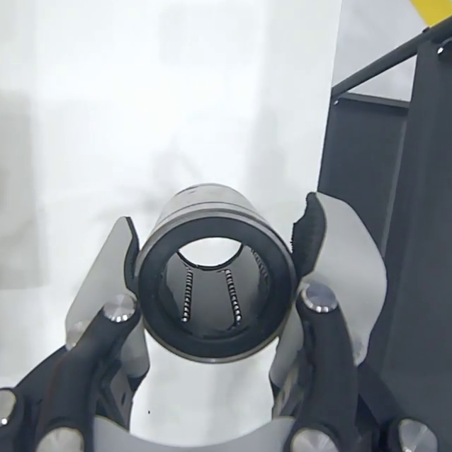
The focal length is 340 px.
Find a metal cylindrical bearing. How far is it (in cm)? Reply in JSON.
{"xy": [211, 300], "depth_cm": 12.9}
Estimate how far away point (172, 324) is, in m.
0.105
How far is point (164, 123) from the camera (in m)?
0.256
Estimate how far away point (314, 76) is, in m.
0.256
